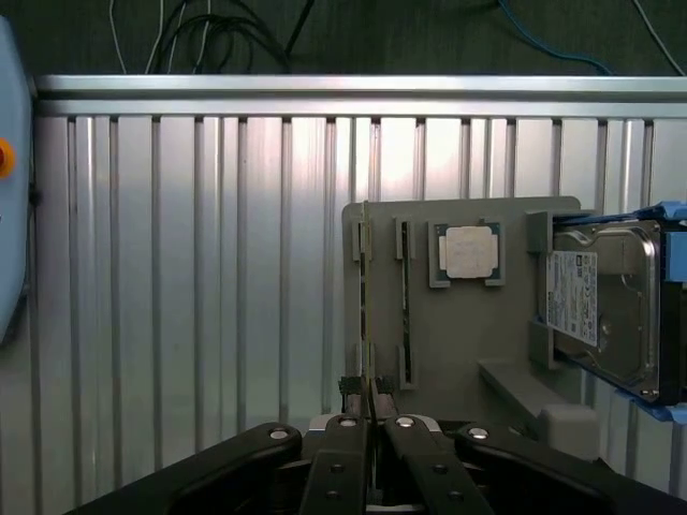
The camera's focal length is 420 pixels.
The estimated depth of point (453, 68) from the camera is 119.6 cm.
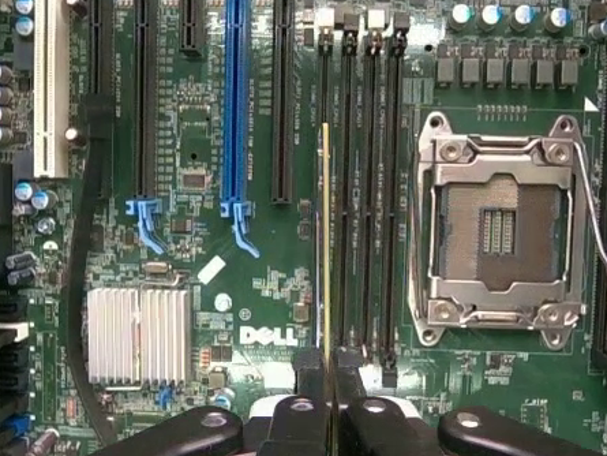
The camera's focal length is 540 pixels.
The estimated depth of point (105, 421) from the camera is 24.9 cm.
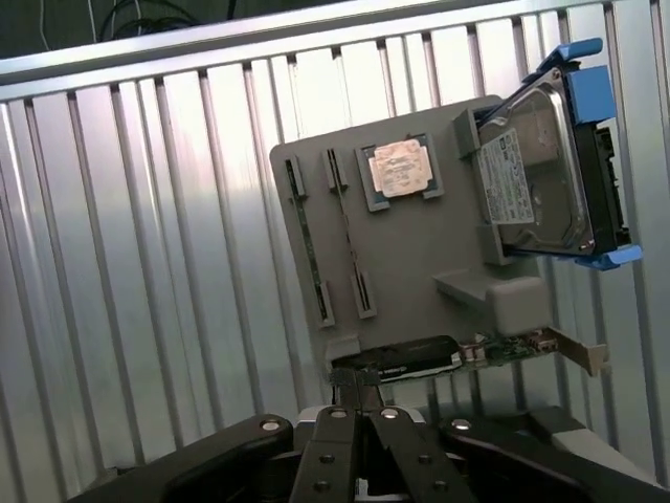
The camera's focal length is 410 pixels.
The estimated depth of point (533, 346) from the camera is 29.3 cm.
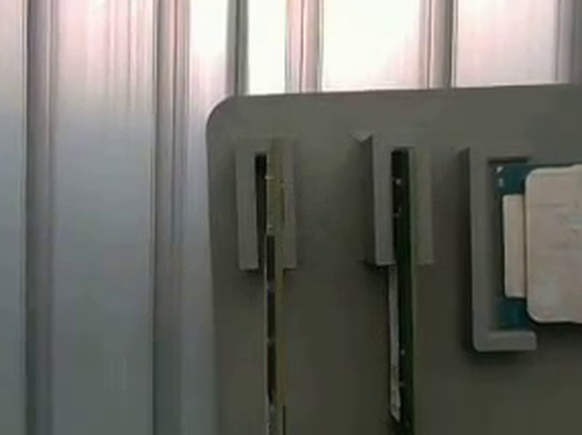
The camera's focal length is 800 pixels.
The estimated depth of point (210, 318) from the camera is 24.1 cm.
